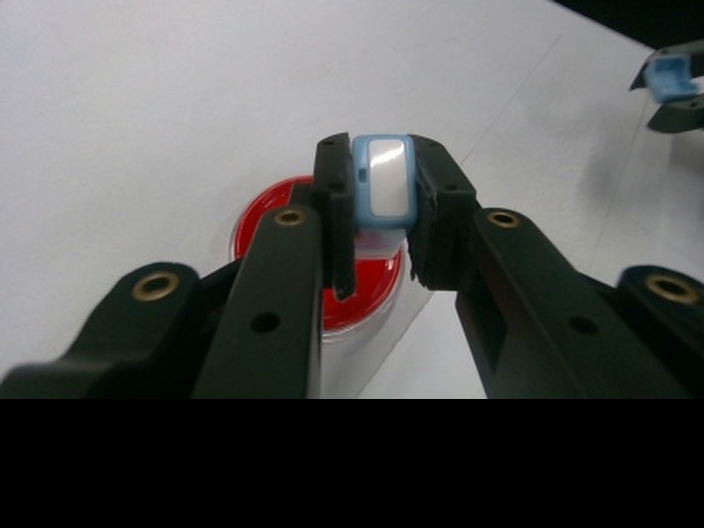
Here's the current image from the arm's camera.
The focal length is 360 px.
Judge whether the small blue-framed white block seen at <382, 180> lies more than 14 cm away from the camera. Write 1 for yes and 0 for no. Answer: 0
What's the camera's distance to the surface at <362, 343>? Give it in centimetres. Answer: Around 15.7 cm
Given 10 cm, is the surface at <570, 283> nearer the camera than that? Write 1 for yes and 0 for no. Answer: 1
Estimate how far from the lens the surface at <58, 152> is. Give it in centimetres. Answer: Around 17.9 cm
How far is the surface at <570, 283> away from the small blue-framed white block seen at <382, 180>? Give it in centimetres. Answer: Around 5.1 cm
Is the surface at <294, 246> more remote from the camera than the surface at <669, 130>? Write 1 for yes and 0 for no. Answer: 0
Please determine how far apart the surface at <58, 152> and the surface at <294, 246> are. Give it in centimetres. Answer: Around 17.7 cm
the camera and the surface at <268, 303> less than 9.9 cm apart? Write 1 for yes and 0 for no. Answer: 1
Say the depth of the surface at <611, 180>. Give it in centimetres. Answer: Around 24.7 cm
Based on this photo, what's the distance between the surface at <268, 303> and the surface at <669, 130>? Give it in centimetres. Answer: Around 23.6 cm
